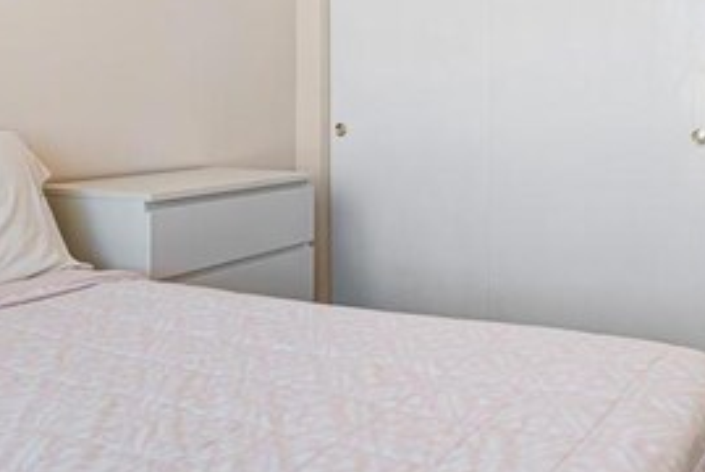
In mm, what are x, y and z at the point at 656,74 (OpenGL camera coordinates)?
(1127, 594, -2810)

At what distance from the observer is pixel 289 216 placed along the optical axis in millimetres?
2997

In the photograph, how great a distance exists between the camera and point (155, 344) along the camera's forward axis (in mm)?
1570

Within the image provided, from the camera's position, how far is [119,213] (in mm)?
2471

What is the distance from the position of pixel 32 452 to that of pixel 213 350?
0.44m

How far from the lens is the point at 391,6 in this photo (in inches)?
135

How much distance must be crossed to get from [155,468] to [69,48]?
2020mm

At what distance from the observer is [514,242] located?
324 cm

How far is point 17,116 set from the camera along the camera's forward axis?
2.62m

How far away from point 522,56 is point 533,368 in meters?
2.03

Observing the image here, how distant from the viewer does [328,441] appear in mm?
1094

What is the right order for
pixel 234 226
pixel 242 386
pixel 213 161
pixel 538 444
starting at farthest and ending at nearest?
pixel 213 161 → pixel 234 226 → pixel 242 386 → pixel 538 444

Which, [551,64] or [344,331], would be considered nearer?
[344,331]

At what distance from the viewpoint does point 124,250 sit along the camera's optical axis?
8.16ft

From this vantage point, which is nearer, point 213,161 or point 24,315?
point 24,315

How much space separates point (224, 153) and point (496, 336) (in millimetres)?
2094

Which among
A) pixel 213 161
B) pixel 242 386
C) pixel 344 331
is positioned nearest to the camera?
pixel 242 386

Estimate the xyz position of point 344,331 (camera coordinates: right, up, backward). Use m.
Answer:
(-0.01, -0.17, -1.58)

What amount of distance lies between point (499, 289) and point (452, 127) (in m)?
0.70

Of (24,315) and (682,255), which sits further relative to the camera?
(682,255)

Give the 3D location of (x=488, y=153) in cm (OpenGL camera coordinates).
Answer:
(57, 34, -326)

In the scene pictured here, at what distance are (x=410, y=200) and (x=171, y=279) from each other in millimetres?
1273

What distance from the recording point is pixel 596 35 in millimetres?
2914
